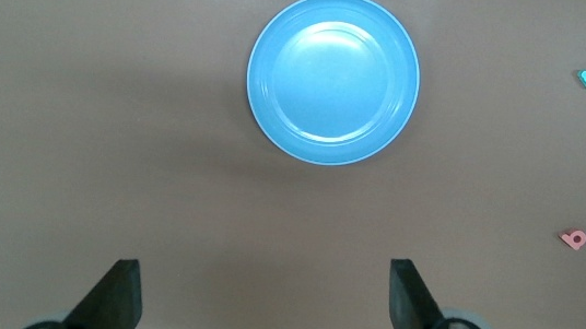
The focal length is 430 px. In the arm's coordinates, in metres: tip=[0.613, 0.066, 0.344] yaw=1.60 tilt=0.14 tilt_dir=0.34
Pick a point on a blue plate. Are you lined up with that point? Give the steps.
Blue plate: at (268, 77)
Going straight down, the gripper lands at: (271, 98)
Offset right in the image ≈ -0.003 m
Offset up in the image ≈ 0.026 m
Image right, in the arm's axes = (cos(yaw), sin(yaw)) = (cos(1.60), sin(1.60)) = (-0.029, 1.000)
Image up, in the arm's axes = (-sin(yaw), cos(yaw)) = (-1.000, -0.029)
Move = offset right × image right + offset up × image up = -0.003 × (-0.029, 1.000) + 0.026 × (-1.000, -0.029) = (-0.026, -0.004) m
Goal = tip + move = (0.613, 0.066) + (-0.026, -0.004) = (0.587, 0.062) m
Distance to move = √((-0.026)² + (-0.004)²) = 0.026 m
Lined up (within 0.02 m)? 0.026 ≥ 0.02, so no
